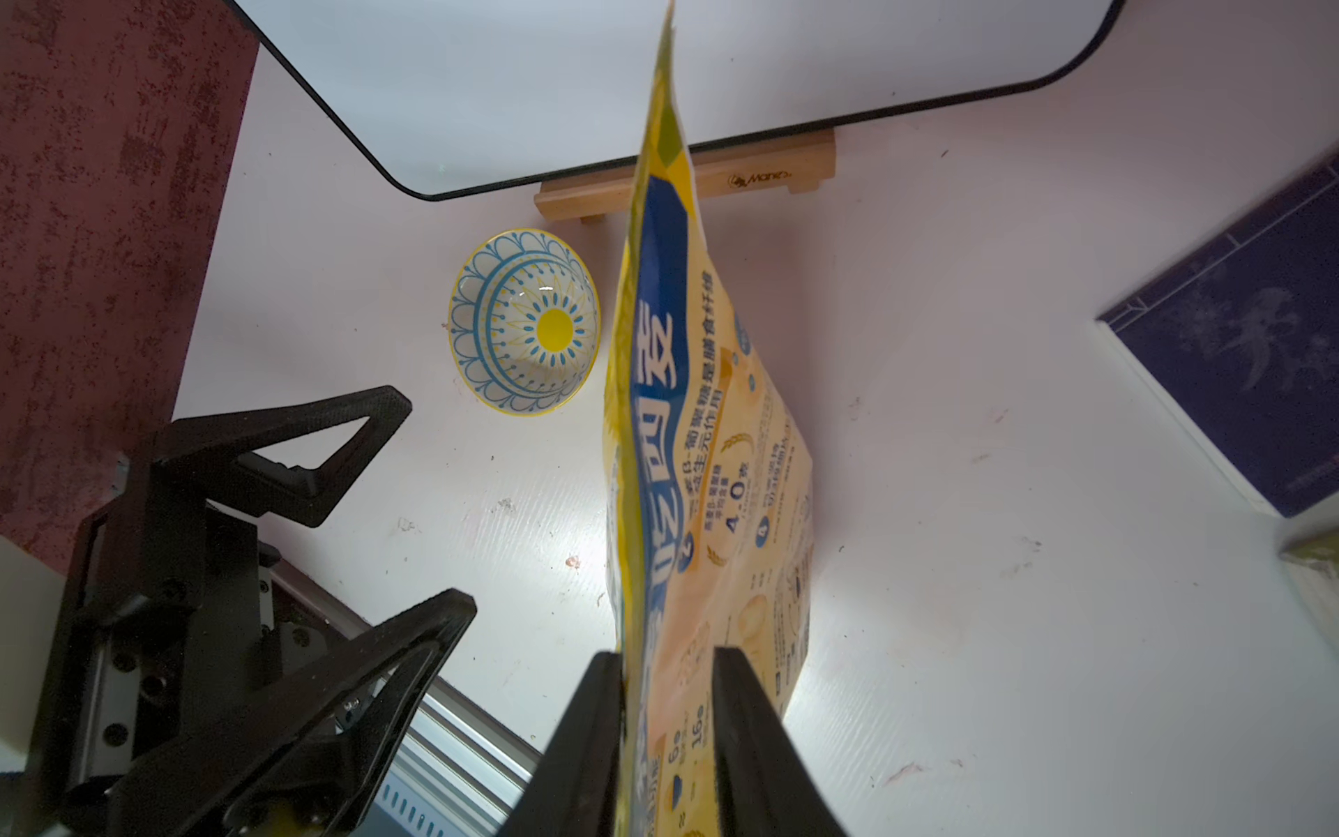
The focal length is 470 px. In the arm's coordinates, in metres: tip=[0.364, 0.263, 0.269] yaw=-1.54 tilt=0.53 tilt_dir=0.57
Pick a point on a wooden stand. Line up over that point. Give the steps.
Wooden stand: at (792, 161)
Spot straight below the gripper: (665, 677)
Gap right in the image ≈ 0.018 m
Gap up in the image ≈ 0.183 m
Image right, in the arm's axes = (cos(yaw), sin(yaw)) = (cos(-1.54), sin(-1.54)) = (0.031, -1.000)
Image up, in the arm's axes = (-sin(yaw), cos(yaw)) = (1.000, 0.031)
Move = gap right * image right + gap up * image up = 0.018 * (0.031, -1.000) + 0.183 * (1.000, 0.031) = (0.184, -0.012) m
Goal = tip + move = (0.364, 0.263) + (0.184, -0.012) = (0.548, 0.251) m
Distance to move = sqrt(0.184^2 + (-0.012)^2) = 0.184 m
Lined up to begin with (within 0.02 m)? 0.184 >= 0.02, so no
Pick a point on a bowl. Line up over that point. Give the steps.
Bowl: at (523, 300)
Spot straight below the gripper: (665, 677)
Gap right in the image ≈ -0.188 m
Gap up in the image ≈ 0.127 m
Image right, in the arm's axes = (cos(yaw), sin(yaw)) = (cos(-1.54), sin(-1.54)) = (0.031, -1.000)
Image up, in the arm's axes = (-sin(yaw), cos(yaw)) = (1.000, 0.031)
Move = gap right * image right + gap up * image up = -0.188 * (0.031, -1.000) + 0.127 * (1.000, 0.031) = (0.121, 0.192) m
Goal = tip + move = (0.364, 0.263) + (0.121, 0.192) = (0.485, 0.455) m
Distance to move = sqrt(0.121^2 + 0.192^2) = 0.227 m
Lined up to begin with (within 0.02 m)? 0.227 >= 0.02, so no
